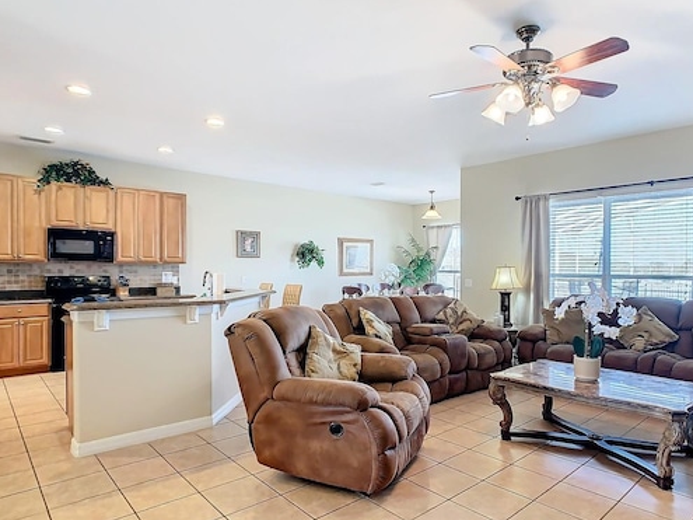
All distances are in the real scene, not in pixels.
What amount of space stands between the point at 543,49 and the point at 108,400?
377cm

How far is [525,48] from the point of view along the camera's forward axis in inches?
115

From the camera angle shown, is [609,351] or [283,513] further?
[609,351]

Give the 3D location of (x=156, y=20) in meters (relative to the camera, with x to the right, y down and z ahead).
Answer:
(-1.09, -1.37, 2.74)

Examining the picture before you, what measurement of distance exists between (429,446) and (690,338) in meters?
2.91

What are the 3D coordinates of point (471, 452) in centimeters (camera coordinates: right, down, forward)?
(89, 136, 317)

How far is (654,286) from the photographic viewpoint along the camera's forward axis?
4824mm

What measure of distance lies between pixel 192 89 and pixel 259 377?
2403 mm

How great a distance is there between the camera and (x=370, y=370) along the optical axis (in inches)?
132

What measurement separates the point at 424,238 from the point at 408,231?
422 millimetres

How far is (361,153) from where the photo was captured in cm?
577

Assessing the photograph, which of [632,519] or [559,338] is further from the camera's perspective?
[559,338]

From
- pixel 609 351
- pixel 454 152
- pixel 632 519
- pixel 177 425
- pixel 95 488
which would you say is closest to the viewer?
pixel 632 519

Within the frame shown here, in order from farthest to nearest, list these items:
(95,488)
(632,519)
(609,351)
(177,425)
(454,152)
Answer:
(454,152)
(609,351)
(177,425)
(95,488)
(632,519)

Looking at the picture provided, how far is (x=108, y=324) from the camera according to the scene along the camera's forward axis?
333cm

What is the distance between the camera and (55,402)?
4459 mm

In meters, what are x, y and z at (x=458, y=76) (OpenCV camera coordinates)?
(0.84, -1.36, 3.42)

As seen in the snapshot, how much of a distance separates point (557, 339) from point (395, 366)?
2522 millimetres

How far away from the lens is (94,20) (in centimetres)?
276

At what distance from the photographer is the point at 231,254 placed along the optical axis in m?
7.50

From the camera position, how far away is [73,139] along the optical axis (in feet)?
17.7

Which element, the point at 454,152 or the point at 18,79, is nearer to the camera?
the point at 18,79

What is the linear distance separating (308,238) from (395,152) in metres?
3.24
